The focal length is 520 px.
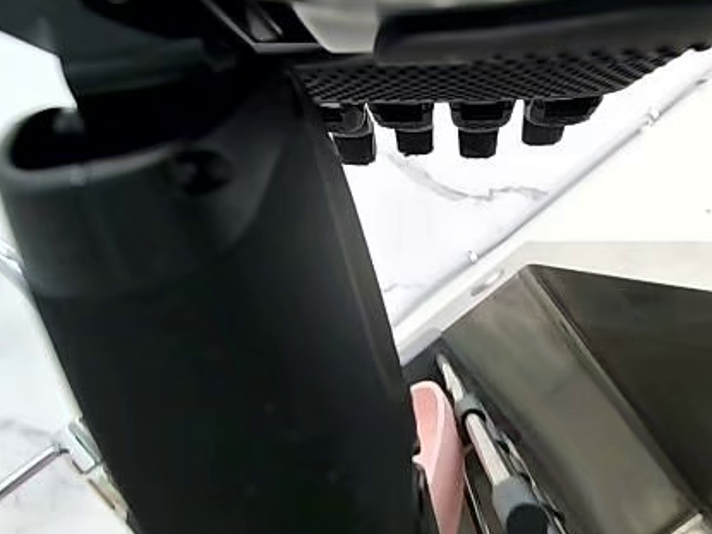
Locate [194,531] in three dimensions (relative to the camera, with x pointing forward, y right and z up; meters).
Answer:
(0.061, -0.017, -0.029)

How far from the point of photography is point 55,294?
2.06 inches

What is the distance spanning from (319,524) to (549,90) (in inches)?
2.73

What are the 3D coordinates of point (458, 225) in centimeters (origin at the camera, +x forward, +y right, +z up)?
(50.6, 10.2, 4.0)

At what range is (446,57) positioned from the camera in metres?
0.065

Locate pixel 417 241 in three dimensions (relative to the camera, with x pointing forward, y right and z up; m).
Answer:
(0.509, 0.061, 0.025)

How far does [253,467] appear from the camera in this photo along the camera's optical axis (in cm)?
5.9

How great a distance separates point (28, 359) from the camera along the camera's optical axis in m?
0.510

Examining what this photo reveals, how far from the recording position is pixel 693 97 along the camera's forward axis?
1.570ft

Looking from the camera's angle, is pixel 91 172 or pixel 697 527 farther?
pixel 697 527

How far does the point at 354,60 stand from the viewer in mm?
71

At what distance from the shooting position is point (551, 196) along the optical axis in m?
0.499

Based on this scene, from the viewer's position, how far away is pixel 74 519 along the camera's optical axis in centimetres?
51.3

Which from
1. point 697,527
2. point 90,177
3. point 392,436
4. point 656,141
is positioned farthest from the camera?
point 656,141

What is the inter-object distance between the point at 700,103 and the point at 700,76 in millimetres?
29

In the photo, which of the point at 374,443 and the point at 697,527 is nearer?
the point at 374,443

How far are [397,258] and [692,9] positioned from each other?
1.511ft

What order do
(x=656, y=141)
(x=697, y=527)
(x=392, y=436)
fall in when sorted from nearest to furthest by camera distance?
(x=392, y=436)
(x=697, y=527)
(x=656, y=141)

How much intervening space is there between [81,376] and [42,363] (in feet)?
1.709

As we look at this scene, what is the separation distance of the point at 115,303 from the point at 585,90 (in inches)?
2.80

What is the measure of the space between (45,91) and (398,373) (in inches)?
20.59

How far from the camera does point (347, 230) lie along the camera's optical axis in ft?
0.223

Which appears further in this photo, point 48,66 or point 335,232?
point 48,66
